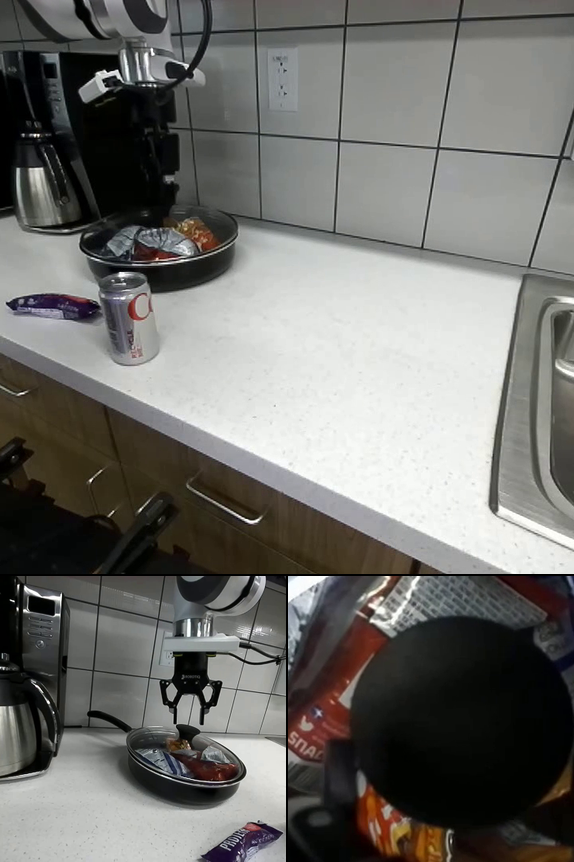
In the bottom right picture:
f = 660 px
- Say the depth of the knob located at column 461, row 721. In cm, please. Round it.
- Approximately 16 cm.
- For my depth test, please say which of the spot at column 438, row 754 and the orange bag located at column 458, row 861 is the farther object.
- The orange bag located at column 458, row 861.
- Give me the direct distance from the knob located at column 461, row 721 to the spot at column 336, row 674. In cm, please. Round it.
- Approximately 8 cm.
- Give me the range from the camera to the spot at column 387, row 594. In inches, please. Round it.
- Approximately 8 in.
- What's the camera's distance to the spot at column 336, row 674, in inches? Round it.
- Approximately 9 in.
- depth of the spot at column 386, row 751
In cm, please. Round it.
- Approximately 16 cm.
